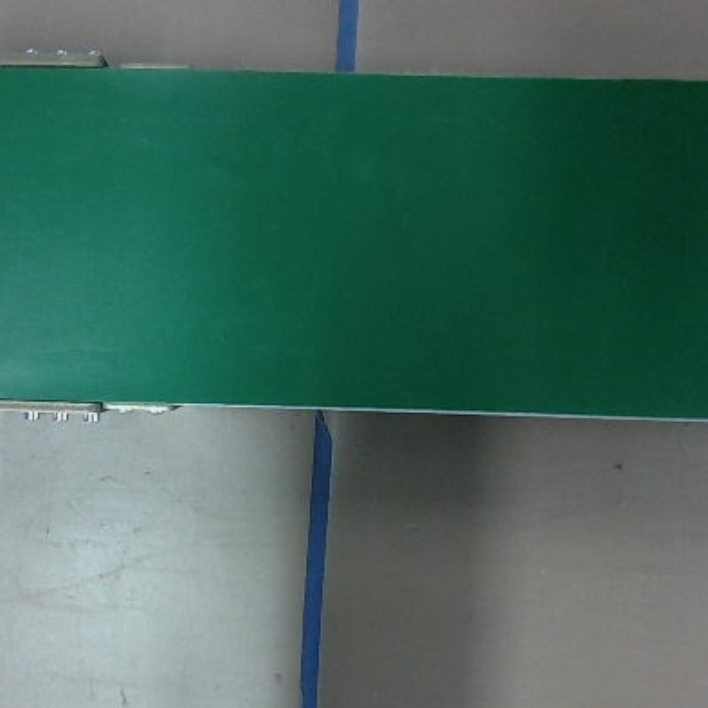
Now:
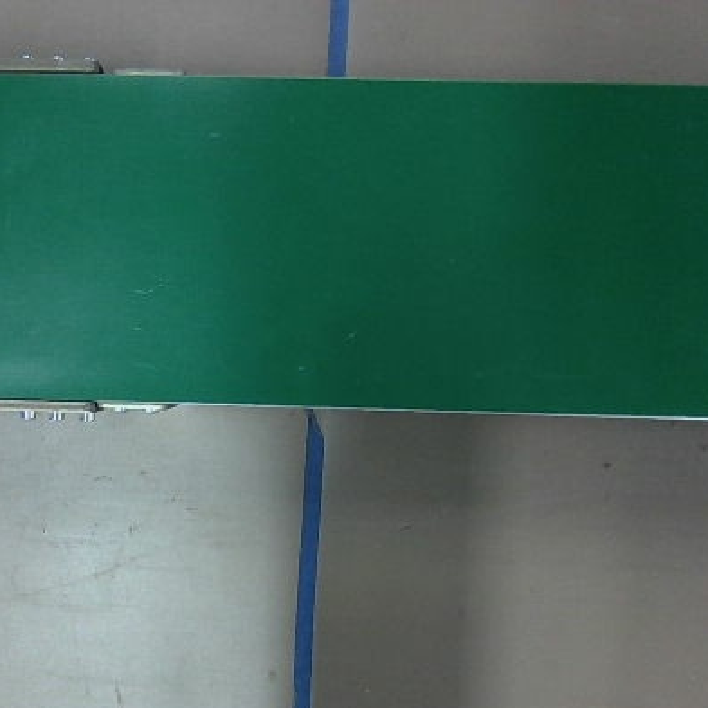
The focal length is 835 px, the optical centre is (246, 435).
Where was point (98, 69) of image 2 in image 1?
[102, 63]
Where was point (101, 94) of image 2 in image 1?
[106, 89]
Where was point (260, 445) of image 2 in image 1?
[266, 446]
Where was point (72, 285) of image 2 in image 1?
[77, 284]
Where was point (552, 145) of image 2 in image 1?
[565, 141]
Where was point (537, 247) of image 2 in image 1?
[550, 246]
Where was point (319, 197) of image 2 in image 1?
[328, 194]
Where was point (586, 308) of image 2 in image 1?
[599, 308]
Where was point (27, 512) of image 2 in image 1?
[31, 512]
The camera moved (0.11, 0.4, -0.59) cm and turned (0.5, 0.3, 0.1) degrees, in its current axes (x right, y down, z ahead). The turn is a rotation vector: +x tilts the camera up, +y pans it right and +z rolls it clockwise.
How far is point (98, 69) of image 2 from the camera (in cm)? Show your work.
In image 1: (102, 63)
Lens distortion: small
With the camera's turn undone = (102, 63) rotated by (-0.5, -0.3, -0.1) degrees = (97, 72)
Disparity in y = 72 − 69 = 3 px, too small to triangulate
Estimated depth ≈ 38.3 cm
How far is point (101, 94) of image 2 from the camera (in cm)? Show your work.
In image 1: (106, 89)
Lens distortion: small
With the camera's turn undone = (106, 89) rotated by (-0.5, -0.3, -0.1) degrees = (101, 97)
Disparity in y = 97 − 94 = 3 px, too small to triangulate
Estimated depth ≈ 38.4 cm
